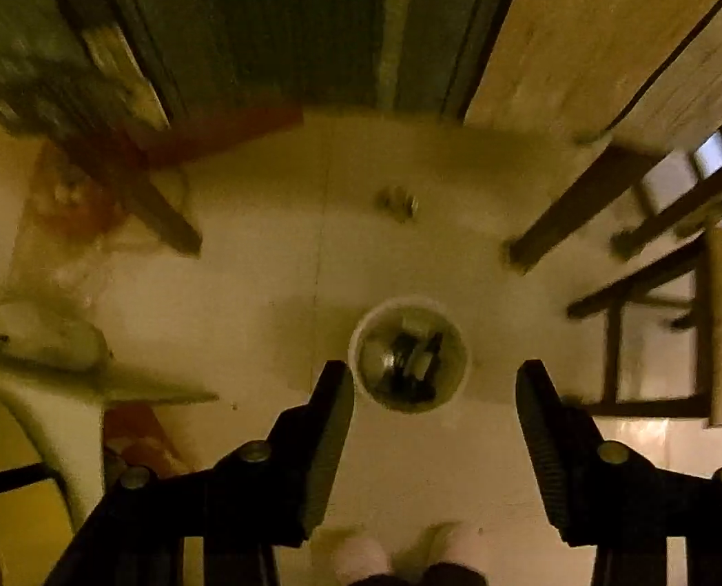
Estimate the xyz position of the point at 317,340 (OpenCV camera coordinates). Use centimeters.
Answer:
(-8.1, 8.8, 78.7)

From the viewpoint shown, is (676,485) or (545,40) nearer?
(676,485)

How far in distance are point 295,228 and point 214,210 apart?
18.7 cm

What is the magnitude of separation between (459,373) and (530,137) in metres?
0.619

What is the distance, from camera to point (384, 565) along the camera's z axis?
63.6 cm

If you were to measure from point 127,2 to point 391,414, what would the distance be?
28.45 inches

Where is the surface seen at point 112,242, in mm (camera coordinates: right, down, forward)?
(-556, -100, 819)

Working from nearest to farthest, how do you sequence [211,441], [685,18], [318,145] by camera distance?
1. [685,18]
2. [211,441]
3. [318,145]

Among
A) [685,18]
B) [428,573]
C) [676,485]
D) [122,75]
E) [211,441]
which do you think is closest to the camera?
[676,485]

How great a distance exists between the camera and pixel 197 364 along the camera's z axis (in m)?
0.775

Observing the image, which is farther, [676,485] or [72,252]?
[72,252]

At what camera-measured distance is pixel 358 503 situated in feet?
2.355

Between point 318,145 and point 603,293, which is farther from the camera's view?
point 318,145

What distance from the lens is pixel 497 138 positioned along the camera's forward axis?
893mm

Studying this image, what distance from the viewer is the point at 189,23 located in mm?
223

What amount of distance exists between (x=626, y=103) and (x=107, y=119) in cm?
45.6

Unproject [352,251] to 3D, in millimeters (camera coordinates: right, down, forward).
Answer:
(-17, -80, 827)

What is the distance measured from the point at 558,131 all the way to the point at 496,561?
2.539 ft

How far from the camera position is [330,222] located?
0.843m

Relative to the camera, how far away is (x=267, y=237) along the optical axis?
0.836 meters

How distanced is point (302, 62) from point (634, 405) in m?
0.589

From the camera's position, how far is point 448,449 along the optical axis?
74.0cm

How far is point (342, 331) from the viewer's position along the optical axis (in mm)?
791
